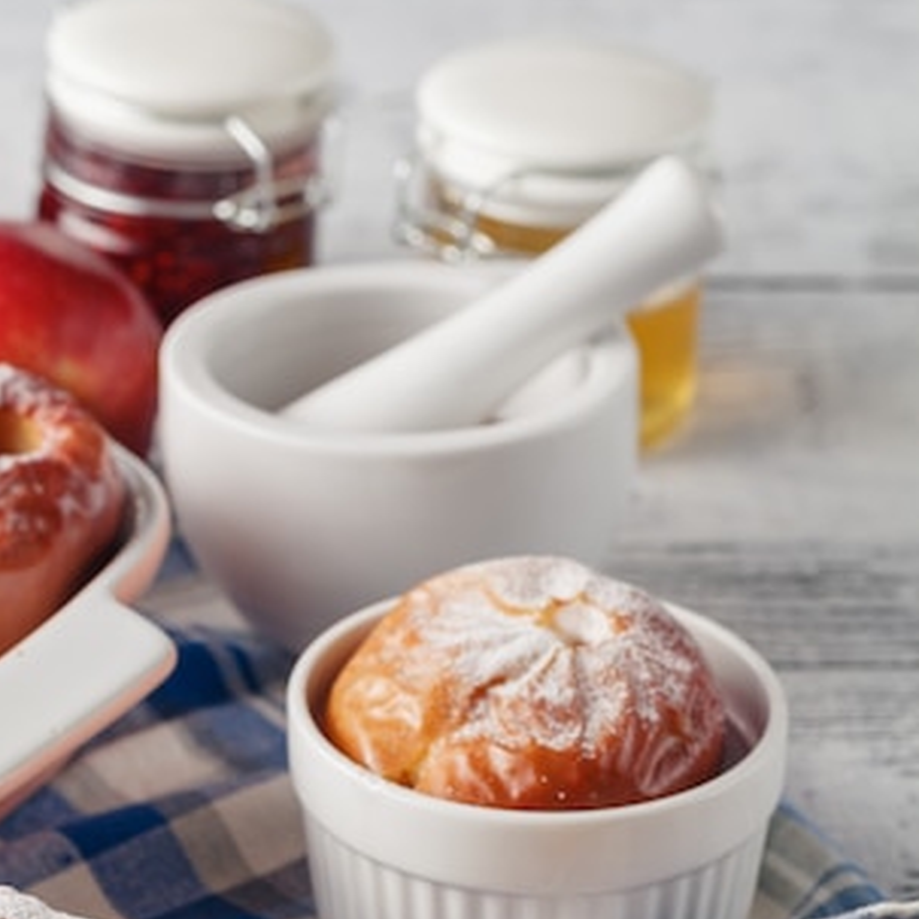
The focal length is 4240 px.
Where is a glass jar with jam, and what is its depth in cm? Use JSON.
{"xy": [556, 174], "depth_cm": 105.5}
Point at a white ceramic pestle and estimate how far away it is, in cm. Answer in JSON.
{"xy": [529, 313], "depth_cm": 94.4}
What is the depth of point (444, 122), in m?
1.07
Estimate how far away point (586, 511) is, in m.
0.95
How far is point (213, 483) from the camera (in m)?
0.94
